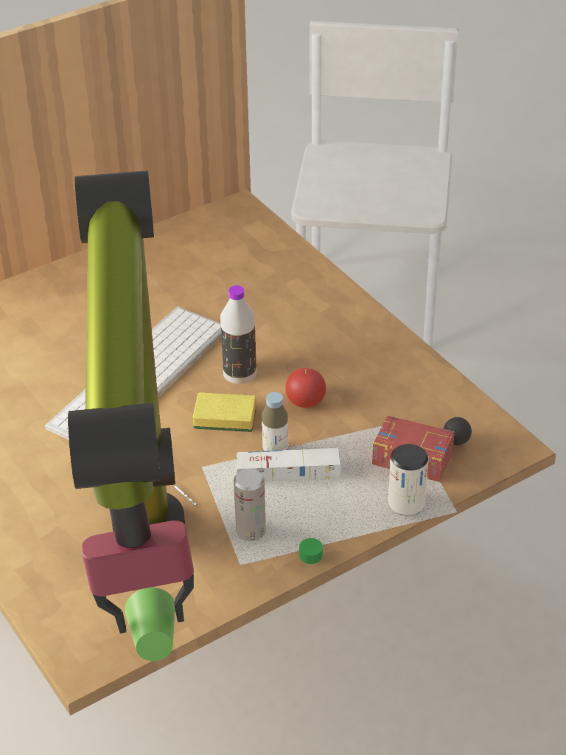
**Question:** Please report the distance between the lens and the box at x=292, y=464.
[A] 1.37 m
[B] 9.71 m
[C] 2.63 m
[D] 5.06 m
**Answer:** C

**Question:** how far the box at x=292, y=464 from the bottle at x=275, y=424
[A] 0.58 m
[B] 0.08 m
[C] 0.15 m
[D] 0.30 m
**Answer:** B

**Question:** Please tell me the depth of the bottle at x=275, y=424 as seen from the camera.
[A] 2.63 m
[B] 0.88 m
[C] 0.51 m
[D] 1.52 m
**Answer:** A

